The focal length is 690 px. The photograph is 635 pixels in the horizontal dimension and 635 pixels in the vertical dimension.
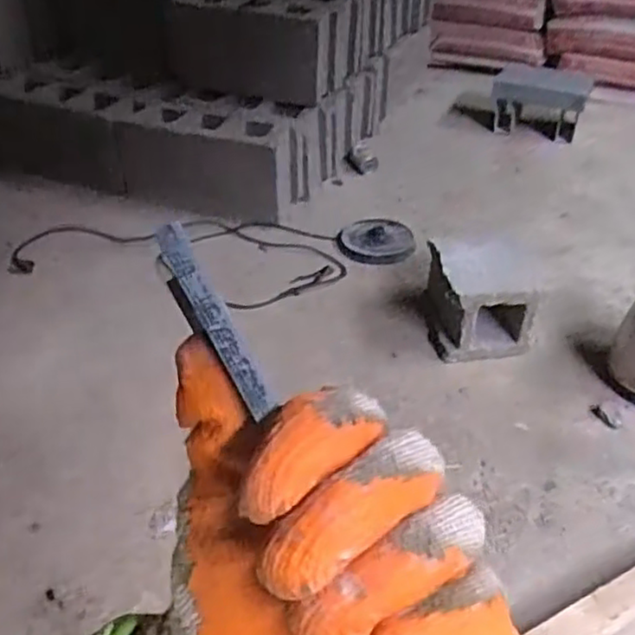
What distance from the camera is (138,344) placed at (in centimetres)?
119.6

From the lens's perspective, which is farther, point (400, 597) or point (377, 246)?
point (377, 246)

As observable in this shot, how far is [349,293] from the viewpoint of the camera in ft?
4.400

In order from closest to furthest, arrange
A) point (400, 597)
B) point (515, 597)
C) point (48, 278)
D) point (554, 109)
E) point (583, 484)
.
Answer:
point (400, 597) < point (515, 597) < point (583, 484) < point (48, 278) < point (554, 109)

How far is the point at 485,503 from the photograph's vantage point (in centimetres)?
96.2

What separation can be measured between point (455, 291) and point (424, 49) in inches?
55.58

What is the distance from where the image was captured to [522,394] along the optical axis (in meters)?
1.126

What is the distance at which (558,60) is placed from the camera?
2.325 meters

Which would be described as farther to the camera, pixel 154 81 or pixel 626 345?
pixel 154 81

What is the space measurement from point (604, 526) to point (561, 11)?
1.938m

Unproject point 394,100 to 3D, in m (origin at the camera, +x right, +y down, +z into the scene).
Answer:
(0.228, -0.641, 2.043)

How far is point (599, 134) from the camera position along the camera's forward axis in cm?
192.2

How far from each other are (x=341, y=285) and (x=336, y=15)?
0.671 meters

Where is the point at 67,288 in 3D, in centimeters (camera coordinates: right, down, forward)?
(-47.9, -5.6, 135.6)

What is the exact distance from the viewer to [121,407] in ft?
3.573

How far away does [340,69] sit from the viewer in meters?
1.752

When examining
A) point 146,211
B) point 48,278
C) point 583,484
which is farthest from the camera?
point 146,211

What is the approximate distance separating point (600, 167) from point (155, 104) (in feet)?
3.715

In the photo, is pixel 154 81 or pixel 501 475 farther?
pixel 154 81

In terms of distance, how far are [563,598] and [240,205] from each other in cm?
107.1

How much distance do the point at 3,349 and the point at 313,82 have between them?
97.5 cm

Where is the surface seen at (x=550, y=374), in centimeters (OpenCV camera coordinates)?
(39.9, 9.7, 116.2)

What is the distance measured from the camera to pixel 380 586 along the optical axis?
17.9 centimetres
